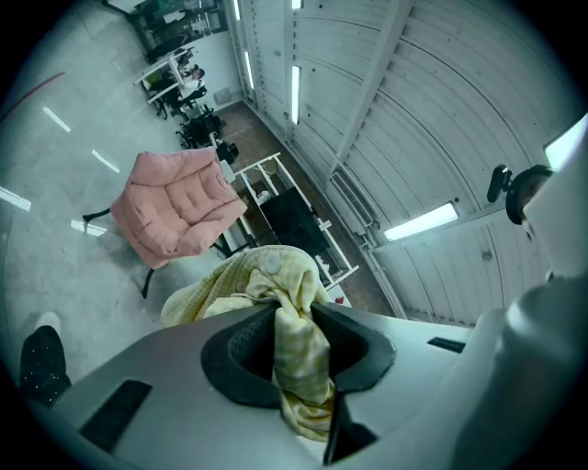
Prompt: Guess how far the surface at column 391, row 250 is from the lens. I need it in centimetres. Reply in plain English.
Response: The surface at column 391, row 250 sits 256 cm from the camera.

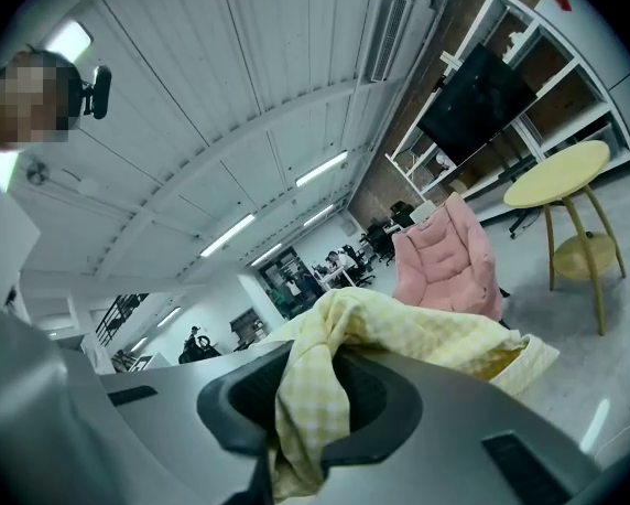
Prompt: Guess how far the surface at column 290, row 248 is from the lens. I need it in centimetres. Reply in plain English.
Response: The surface at column 290, row 248 sits 555 cm from the camera.

